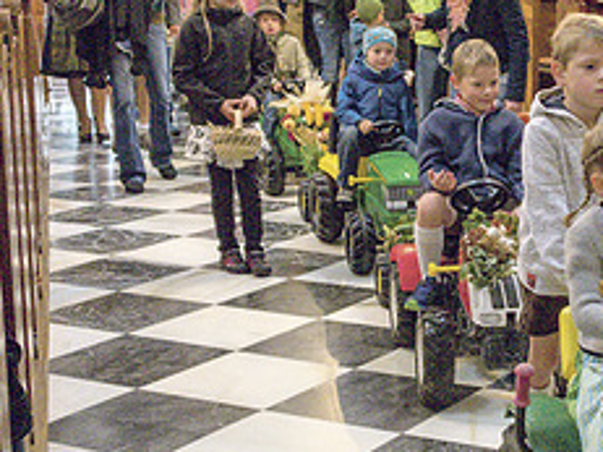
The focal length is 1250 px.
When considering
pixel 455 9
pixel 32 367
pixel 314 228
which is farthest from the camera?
pixel 314 228

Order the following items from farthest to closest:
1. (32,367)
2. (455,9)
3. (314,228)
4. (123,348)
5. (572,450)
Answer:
(314,228) → (455,9) → (123,348) → (32,367) → (572,450)

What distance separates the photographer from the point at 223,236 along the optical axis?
5.45 meters

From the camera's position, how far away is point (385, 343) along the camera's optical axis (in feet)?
14.1

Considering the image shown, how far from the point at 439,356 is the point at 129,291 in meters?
1.99

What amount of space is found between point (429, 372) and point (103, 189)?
4369 millimetres

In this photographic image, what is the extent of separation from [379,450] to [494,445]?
0.31 m

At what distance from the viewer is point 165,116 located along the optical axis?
790 cm

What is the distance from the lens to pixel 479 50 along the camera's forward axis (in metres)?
3.97

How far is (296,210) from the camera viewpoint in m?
6.93

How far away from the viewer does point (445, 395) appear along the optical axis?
3.61 m

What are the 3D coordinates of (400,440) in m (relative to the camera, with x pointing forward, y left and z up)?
(3.37, -0.27, -0.58)

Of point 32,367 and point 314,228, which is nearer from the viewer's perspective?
point 32,367

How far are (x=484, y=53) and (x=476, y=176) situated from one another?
1.29 feet

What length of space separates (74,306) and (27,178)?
4.92 feet

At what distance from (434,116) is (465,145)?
0.14 m

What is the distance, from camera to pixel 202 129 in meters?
5.45

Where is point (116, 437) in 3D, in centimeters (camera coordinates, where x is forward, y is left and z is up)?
(355, 51, -58)

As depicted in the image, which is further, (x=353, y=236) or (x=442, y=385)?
(x=353, y=236)

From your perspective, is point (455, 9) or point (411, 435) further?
point (455, 9)

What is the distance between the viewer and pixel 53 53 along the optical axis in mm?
7730

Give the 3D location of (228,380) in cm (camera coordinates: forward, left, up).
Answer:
(398, 23, -48)

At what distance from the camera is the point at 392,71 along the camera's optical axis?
5.49 metres
